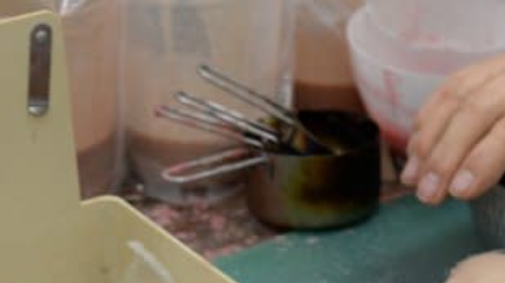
Seen from the camera, the small metal cup lies at a depth of 1.5 metres.
